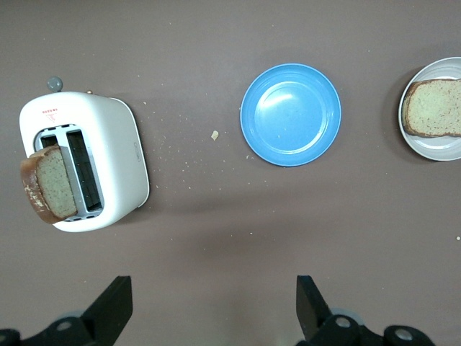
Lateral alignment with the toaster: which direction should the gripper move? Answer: Left
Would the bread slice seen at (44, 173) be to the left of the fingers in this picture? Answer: Yes
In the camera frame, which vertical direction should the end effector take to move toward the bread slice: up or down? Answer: Up
